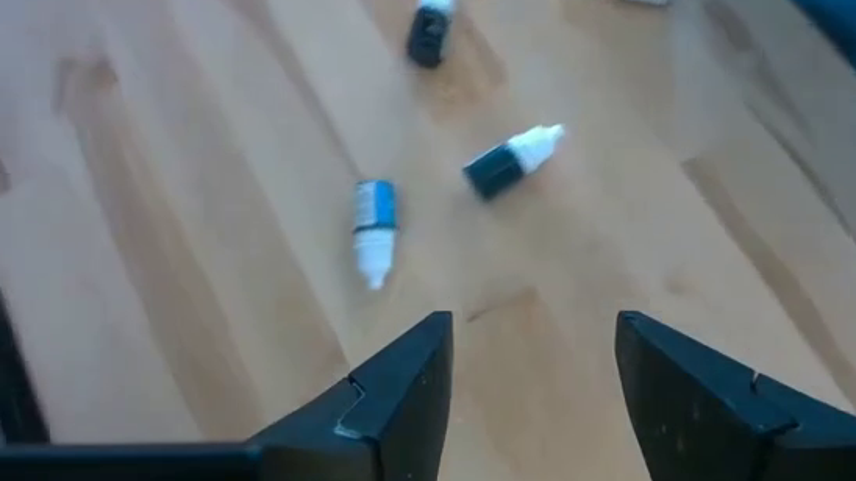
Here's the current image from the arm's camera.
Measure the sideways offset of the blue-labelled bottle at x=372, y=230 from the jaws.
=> Should be 67mm left.
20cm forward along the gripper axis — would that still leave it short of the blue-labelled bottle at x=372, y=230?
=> no
